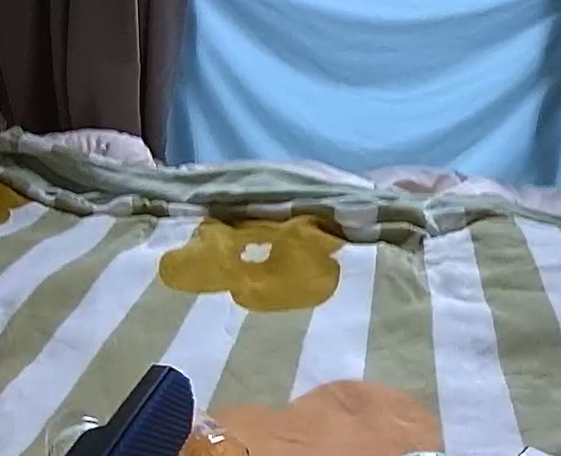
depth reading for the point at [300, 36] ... 114 cm
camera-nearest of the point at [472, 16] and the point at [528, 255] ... the point at [528, 255]
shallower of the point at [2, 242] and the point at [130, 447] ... the point at [130, 447]
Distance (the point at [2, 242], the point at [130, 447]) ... 69 cm
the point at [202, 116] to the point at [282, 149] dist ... 21 cm
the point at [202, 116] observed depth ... 124 cm
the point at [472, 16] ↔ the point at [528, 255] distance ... 69 cm
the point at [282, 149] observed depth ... 123 cm
